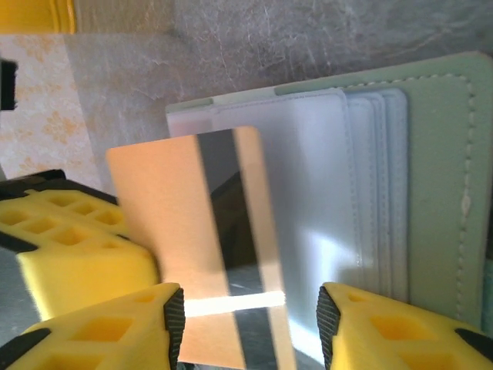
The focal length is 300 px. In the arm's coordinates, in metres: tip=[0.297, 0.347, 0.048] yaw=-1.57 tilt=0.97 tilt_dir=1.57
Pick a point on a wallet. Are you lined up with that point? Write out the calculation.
Wallet: at (438, 193)
Spot straight below the gripper: (265, 288)
Error right in the picture ≈ 0.033 m
Error up in the picture ≈ 0.042 m
Picture right, in the arm's axes = (cos(yaw), sin(yaw)) = (cos(-1.57), sin(-1.57)) = (0.001, -1.000)
Picture up, in the arm's axes = (-sin(yaw), cos(yaw)) = (1.000, 0.001)
Move = error right × picture right + error up × picture up = 0.033 × (0.001, -1.000) + 0.042 × (1.000, 0.001) = (0.042, -0.033) m
New position = tip + move = (0.297, 0.347) + (0.042, -0.033) = (0.339, 0.314) m
Length of the move = √(0.042² + (-0.033)²) = 0.053 m
Lined up (within 0.02 m)? 0.053 ≥ 0.02, so no
